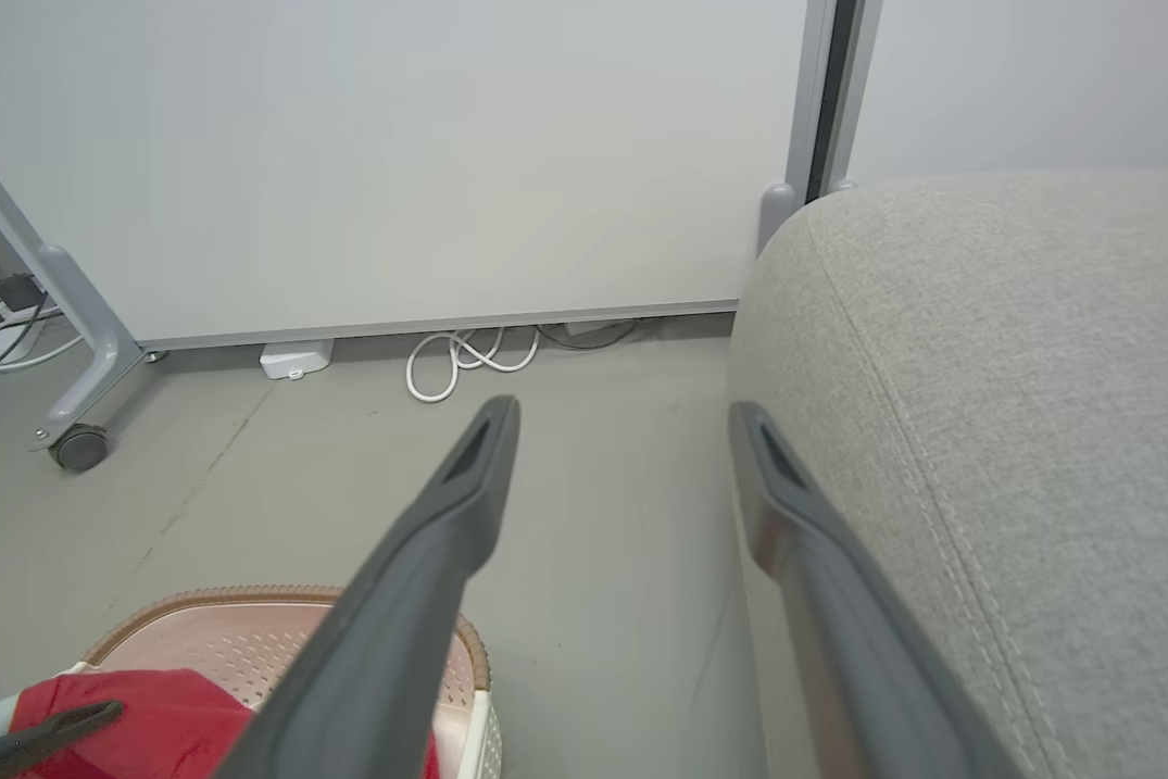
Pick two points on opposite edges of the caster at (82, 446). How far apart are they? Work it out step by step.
Real size ≈ 6.7 cm
Edge pixels: (62, 467), (101, 428)
Size in the image = √((101 − 62)² + (467 − 428)²) = 55 px
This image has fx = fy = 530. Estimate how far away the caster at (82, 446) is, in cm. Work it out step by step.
Depth = focal length × real size / size in the image = 530 × 6.7 / 55 = 64.6 cm
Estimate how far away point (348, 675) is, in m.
0.057
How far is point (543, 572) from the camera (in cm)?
54.0
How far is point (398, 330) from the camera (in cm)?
76.9
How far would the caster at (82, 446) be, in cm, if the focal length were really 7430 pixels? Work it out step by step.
Depth = focal length × real size / size in the image = 7430 × 6.7 / 55 = 905.1 cm
